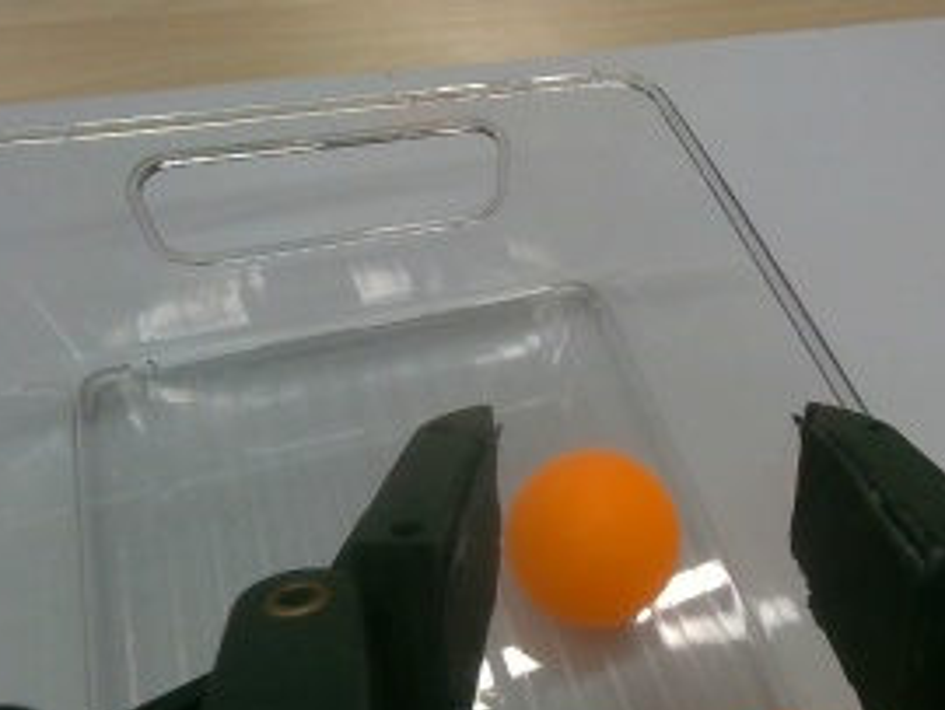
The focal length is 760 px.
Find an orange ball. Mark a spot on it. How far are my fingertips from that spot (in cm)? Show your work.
Where the fingertips would meet: at (639, 470), depth ≈ 11.4 cm
Orange ball: at (593, 515), depth ≈ 16.5 cm
Forward = object depth - fingertip depth = 16.5 - 11.4 = 5.1 cm
Right of the fingertips ≈ -0.6 cm
Down from the fingertips ≈ 1.3 cm
Total distance = √(forward² + right² + down²) = √(5.1² + (-0.6)² + 1.3²) = 5.3 cm
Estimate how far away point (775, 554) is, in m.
0.210
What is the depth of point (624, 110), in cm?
29.7
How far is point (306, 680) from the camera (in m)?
0.061
